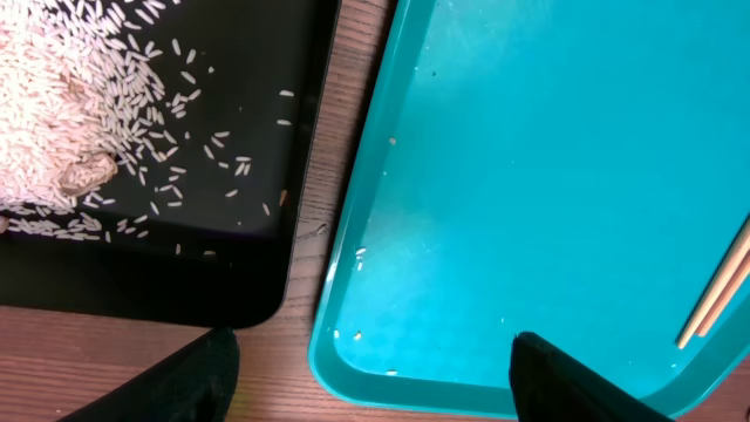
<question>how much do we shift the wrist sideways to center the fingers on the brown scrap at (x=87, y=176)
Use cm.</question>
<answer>Left: 13.5 cm.</answer>
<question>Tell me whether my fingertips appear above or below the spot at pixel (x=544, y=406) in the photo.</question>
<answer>Above.</answer>
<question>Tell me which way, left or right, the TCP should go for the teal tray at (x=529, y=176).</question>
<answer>Right.</answer>
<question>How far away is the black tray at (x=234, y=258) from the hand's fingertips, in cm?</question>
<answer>13.6 cm.</answer>
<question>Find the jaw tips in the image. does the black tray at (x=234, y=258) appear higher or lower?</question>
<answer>Higher.</answer>
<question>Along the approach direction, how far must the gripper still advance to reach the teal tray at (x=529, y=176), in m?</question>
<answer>0.120 m.</answer>
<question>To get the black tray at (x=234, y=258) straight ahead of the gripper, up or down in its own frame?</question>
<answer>Down.</answer>
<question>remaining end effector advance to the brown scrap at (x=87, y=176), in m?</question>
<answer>0.095 m.</answer>
